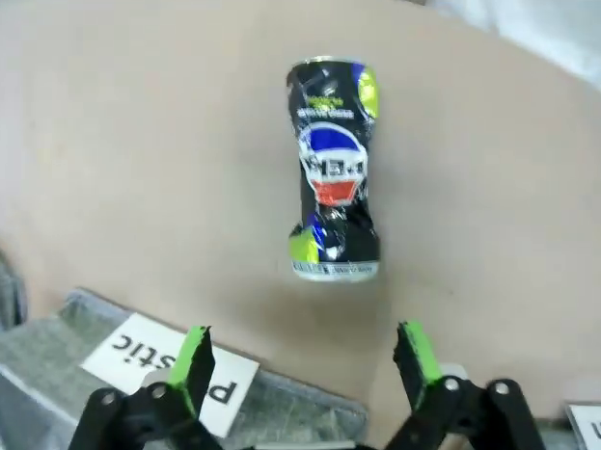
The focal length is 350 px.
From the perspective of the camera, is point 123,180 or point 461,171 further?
point 123,180

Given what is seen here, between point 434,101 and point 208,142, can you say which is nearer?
point 434,101

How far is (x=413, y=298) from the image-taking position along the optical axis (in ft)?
0.768

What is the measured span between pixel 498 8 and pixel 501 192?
180mm

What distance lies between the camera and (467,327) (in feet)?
0.752

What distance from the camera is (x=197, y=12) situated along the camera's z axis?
0.251m

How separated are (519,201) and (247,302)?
0.216 metres

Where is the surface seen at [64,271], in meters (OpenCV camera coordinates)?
(-0.222, 0.042, 0.272)

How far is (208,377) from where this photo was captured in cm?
12.4

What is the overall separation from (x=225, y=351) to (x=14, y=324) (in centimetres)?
24.4

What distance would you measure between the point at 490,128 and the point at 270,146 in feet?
0.536

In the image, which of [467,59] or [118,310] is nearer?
[467,59]

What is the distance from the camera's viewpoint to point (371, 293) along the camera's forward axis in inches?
9.36

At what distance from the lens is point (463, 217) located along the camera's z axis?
22.8cm

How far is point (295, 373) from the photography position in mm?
246

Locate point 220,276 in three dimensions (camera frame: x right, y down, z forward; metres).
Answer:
(-0.059, 0.038, 0.251)

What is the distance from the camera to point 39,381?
0.502 ft

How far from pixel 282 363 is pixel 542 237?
0.728ft

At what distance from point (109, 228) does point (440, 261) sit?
0.864ft

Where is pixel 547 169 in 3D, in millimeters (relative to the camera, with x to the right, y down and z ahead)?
(189, -44, 217)

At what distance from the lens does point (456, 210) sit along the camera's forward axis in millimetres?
228
